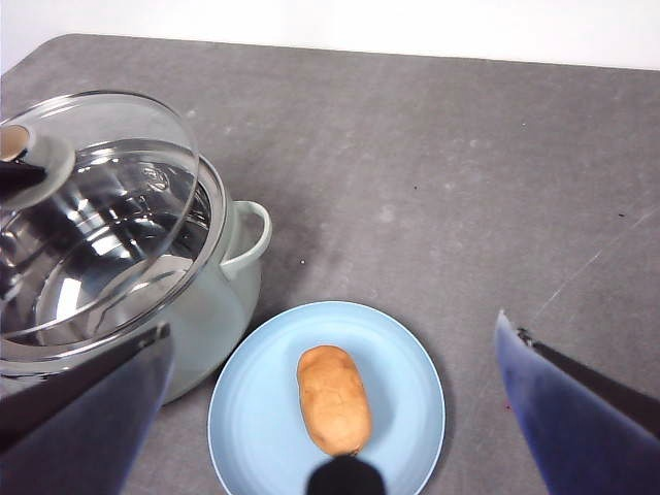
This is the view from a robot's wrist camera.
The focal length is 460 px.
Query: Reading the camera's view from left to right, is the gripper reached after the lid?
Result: yes
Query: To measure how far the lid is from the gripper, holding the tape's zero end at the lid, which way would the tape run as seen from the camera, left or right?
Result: right
